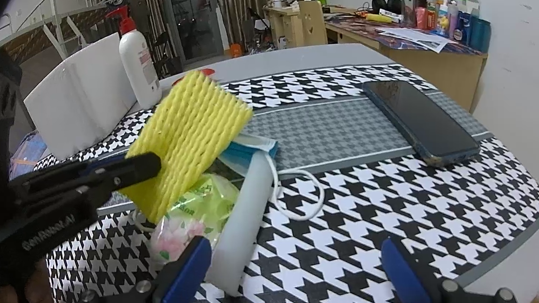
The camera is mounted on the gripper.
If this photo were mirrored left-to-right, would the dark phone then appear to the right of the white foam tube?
no
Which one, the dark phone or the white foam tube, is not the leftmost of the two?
the dark phone
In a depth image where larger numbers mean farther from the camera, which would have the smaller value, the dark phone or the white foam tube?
the white foam tube
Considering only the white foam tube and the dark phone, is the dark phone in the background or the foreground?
the background
